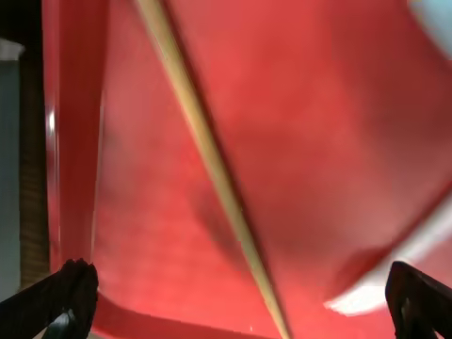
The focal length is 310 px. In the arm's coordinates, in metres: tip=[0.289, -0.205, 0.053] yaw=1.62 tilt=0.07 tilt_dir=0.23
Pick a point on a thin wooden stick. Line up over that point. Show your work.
Thin wooden stick: pixel (213, 169)
Going straight down, the gripper lands at: (238, 179)
Error right in the picture ≈ -0.012 m
Error up in the picture ≈ 0.006 m
Picture right, in the arm's axes = (cos(yaw), sin(yaw)) = (cos(1.62), sin(1.62)) = (-0.049, 0.999)
Picture up, in the arm's axes = (-sin(yaw), cos(yaw)) = (-0.999, -0.049)
Move = error right * picture right + error up * picture up = -0.012 * (-0.049, 0.999) + 0.006 * (-0.999, -0.049) = (-0.005, -0.012) m
New position = tip + move = (0.289, -0.205) + (-0.005, -0.012) = (0.284, -0.217) m
Distance to move = sqrt((-0.005)^2 + (-0.012)^2) = 0.013 m
Lined up before moving (within 0.02 m)? 0.013 < 0.02, so yes
